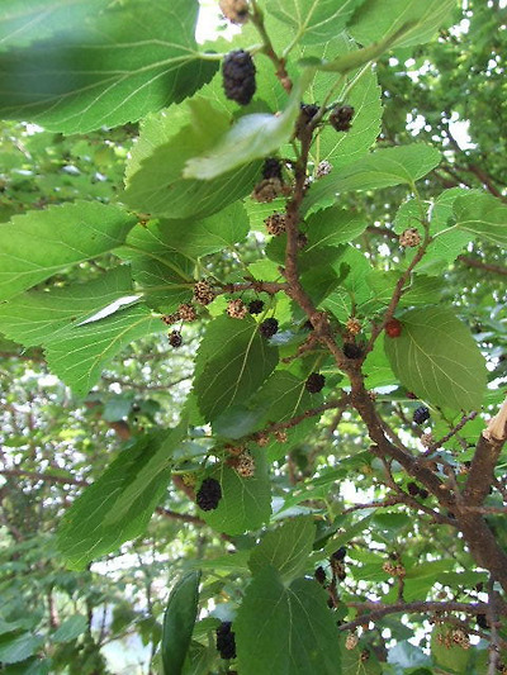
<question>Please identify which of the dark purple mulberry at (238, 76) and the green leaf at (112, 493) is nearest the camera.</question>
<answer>the dark purple mulberry</answer>
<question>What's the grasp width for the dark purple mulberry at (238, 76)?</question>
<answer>around 0.5 in</answer>
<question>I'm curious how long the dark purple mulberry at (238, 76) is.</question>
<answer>around 0.8 in</answer>
